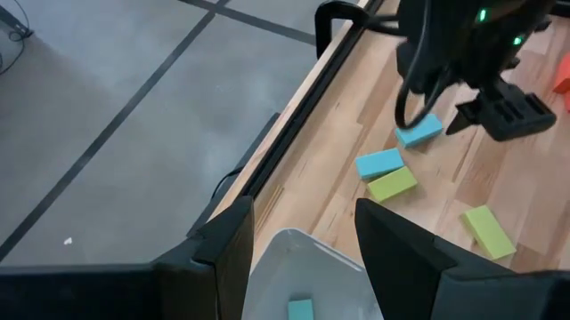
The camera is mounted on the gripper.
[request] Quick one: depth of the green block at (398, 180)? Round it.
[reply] 39cm.
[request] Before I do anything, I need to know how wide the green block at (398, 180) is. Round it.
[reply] 3cm.
